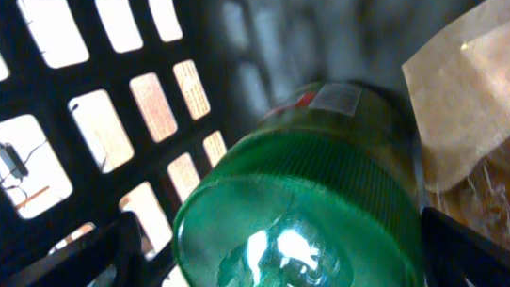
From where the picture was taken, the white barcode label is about 11.2 cm away.
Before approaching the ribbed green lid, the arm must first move 0.5 cm right and 2.3 cm up.
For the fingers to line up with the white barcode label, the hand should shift 2.1 cm right.
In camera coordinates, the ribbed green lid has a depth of 6.8 cm.
